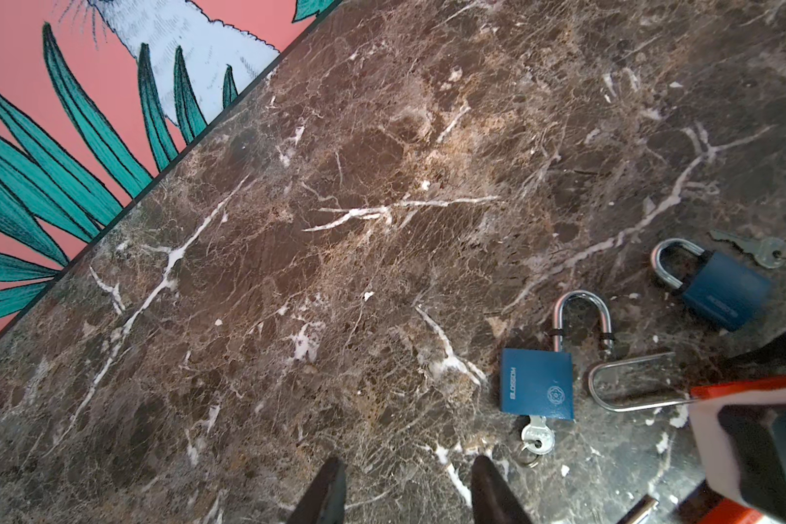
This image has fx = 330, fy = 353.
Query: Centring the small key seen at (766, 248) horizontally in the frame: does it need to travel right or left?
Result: left
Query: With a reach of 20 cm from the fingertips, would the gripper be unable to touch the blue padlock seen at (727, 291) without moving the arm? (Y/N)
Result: Y
